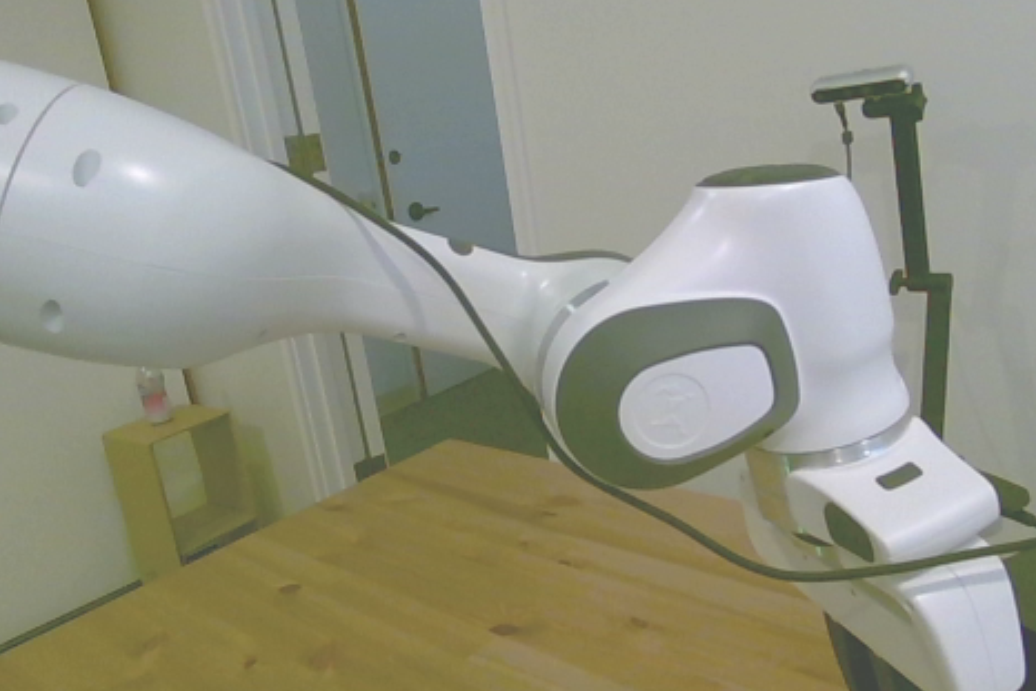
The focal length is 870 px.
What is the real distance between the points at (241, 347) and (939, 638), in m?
0.327
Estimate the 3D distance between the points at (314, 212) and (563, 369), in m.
0.137
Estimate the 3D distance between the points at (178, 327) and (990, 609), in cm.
35.7
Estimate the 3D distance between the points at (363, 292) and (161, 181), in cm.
13.6
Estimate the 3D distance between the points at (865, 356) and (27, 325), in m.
0.343
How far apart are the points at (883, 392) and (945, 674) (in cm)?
12.7
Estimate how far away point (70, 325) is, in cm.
32.1
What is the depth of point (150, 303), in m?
0.323
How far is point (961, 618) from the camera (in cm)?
37.5
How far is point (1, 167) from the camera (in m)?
0.303
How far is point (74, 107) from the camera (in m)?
0.319
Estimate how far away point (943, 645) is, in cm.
37.5
